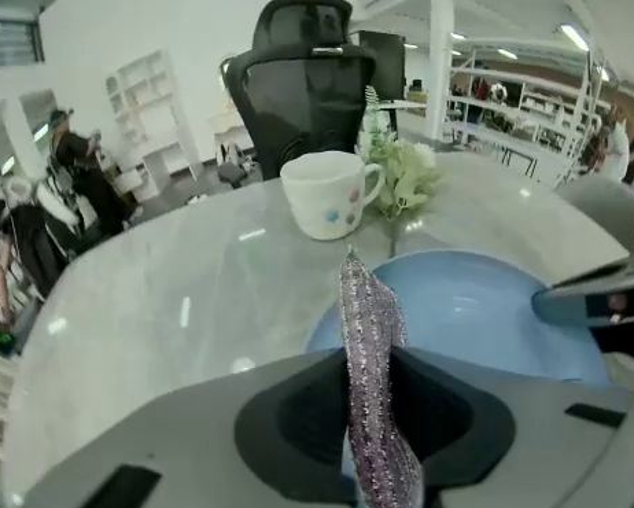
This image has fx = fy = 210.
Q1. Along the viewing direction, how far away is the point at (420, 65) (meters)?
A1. 2.905

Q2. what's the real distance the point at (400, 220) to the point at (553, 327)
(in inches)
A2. 8.9

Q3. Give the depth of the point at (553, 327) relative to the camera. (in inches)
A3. 4.2

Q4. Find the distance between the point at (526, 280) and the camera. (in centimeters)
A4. 13.4

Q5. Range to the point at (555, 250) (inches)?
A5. 6.9

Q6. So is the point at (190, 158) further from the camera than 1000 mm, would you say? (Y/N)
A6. Y

